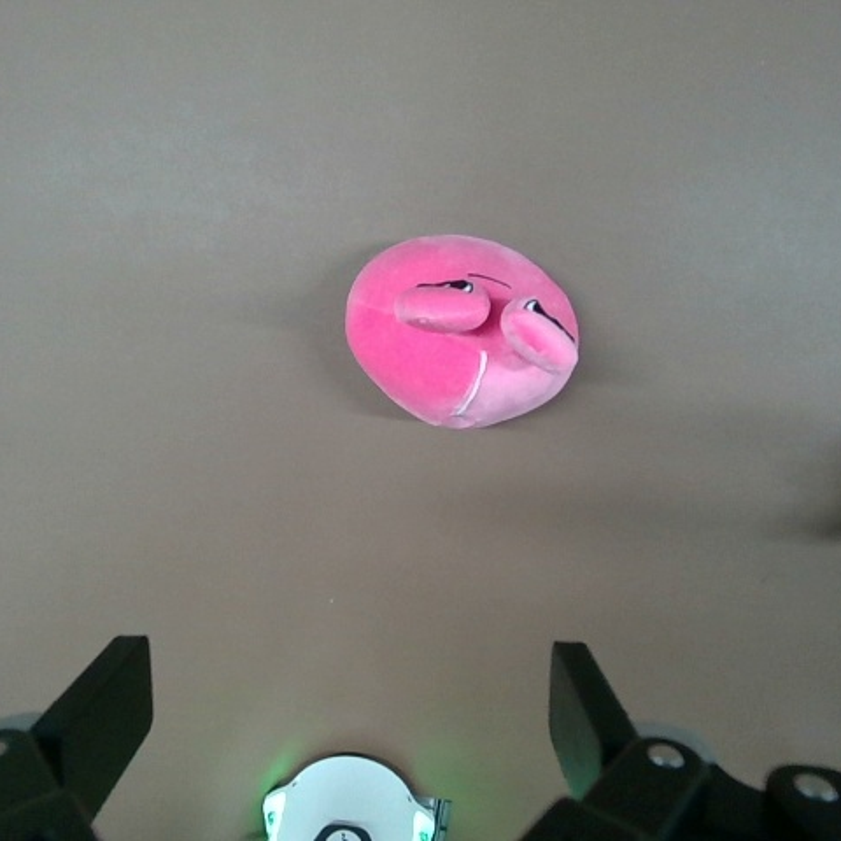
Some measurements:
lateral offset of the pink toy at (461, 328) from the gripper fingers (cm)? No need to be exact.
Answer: 5cm right
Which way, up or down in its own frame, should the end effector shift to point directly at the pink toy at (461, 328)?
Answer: up
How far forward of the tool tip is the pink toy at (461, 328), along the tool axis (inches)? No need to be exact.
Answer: about 11in
